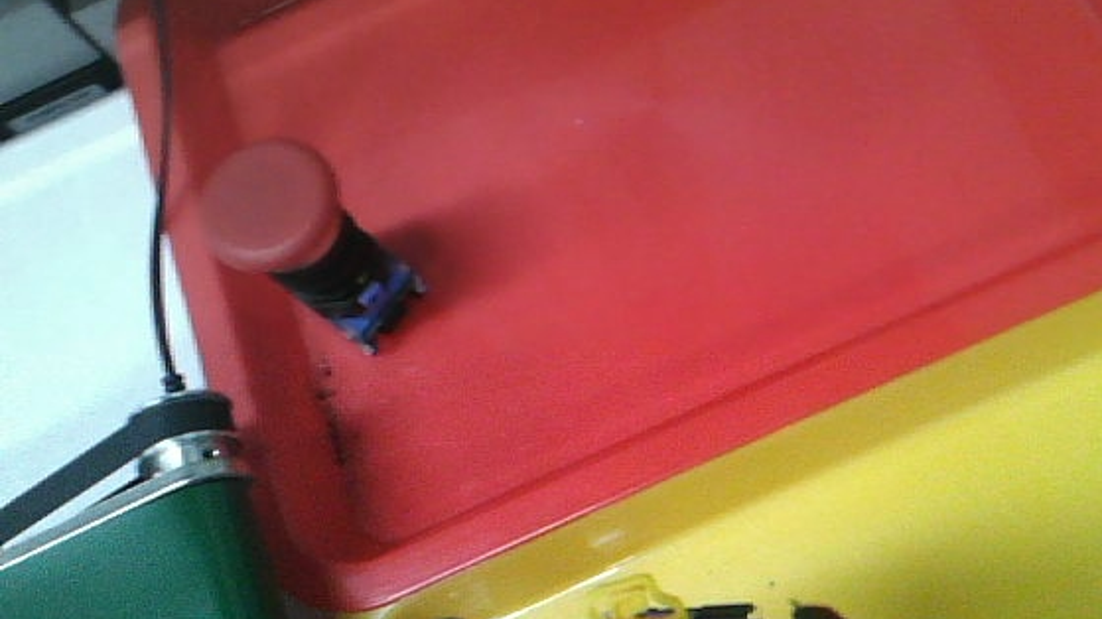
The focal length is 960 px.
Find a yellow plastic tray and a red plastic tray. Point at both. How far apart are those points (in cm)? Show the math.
Yellow plastic tray: at (1028, 517), depth ≈ 28.0 cm
Red plastic tray: at (694, 207), depth ≈ 32.3 cm
Gap in the image plane ≈ 13.7 cm
Depth gap = 32.3 - 28.0 = 4.3 cm
Total distance = sqrt(gap in the image plane^2 + depth gap^2) = sqrt(13.7^2 + 4.3^2) = 14.4 cm
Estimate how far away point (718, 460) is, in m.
0.271
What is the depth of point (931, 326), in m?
0.271
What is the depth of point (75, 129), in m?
0.380
